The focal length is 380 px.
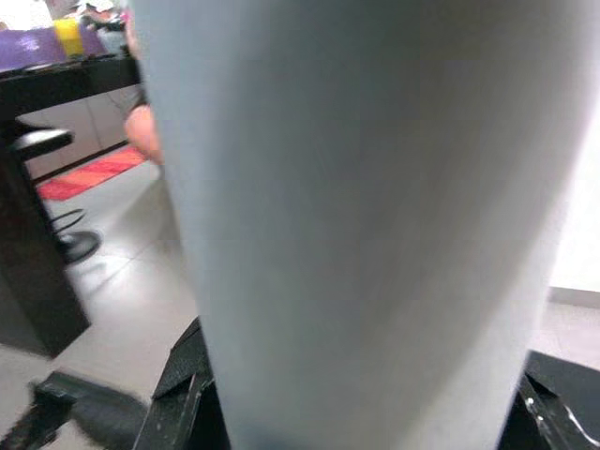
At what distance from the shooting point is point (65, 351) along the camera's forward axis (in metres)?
1.03

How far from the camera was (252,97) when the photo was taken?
41 mm

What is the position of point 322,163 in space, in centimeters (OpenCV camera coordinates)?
(0.3, -0.6, 4.1)

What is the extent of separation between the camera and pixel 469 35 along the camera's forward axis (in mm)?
36

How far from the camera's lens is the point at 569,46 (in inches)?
1.48

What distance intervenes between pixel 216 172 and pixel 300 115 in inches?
0.51

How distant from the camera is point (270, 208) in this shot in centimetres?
4.5

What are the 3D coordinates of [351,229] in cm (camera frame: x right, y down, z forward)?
(0.6, 0.1, 4.4)

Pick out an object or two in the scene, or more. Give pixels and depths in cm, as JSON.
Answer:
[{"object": "leg", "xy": [356, 215], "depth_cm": 4.3}]

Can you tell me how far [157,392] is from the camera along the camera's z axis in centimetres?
6.3

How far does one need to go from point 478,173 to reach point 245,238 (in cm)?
2.8

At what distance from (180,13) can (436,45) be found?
27mm

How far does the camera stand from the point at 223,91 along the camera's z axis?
41mm

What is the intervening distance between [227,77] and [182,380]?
50mm

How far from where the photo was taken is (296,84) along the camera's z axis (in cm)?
3.9
